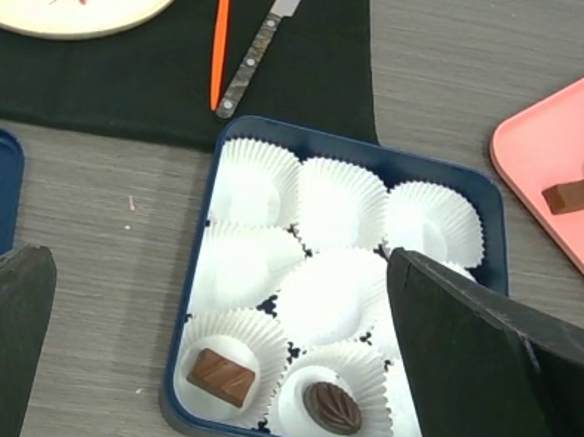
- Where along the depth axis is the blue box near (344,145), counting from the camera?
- 37.6 cm
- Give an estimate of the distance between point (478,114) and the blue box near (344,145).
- 15.7 cm
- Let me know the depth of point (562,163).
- 47.6 cm
